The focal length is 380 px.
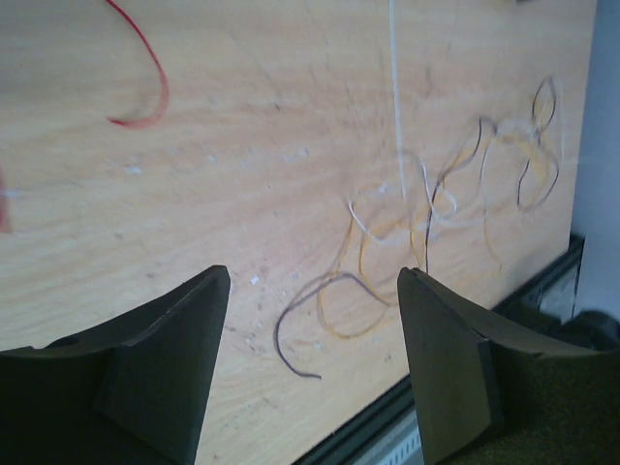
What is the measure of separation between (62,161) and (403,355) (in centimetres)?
40.5

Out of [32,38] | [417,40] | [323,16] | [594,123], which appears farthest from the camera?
[594,123]

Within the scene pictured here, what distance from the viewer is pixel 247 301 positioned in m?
0.309

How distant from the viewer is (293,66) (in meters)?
0.292

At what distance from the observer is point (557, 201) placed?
67.0cm

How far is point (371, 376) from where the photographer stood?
432mm

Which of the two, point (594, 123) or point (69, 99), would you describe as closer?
point (69, 99)

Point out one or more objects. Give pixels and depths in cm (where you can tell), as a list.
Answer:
- strands (395,87)
- table (242,213): 29.0 cm

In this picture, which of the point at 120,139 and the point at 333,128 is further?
the point at 333,128

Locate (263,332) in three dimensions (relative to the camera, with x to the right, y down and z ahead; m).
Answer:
(-0.041, 0.085, 0.325)

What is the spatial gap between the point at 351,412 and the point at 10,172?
382 mm

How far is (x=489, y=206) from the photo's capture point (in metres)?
0.523

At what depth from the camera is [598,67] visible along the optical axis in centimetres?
67.9

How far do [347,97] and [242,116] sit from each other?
0.104 metres

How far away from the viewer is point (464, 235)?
19.54 inches

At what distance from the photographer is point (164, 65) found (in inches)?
9.28

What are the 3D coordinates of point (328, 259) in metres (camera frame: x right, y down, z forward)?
(0.017, 0.024, 0.355)

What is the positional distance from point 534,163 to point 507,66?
0.174m
